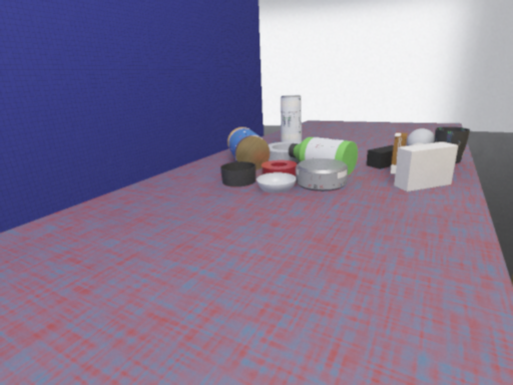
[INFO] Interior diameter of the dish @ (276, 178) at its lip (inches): 2.4
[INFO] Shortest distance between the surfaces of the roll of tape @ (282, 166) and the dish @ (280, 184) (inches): 0.7
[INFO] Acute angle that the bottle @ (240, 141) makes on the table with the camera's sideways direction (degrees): 78
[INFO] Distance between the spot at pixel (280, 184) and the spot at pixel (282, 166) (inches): 3.8
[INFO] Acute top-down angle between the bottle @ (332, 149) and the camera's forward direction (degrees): 46
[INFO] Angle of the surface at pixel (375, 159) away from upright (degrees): 0
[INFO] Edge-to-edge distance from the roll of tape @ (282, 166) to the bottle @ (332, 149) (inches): 0.5
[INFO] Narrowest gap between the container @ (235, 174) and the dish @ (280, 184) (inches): 0.6
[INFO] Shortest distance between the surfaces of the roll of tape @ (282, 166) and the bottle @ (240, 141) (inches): 0.3
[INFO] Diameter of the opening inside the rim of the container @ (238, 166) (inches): 2.4
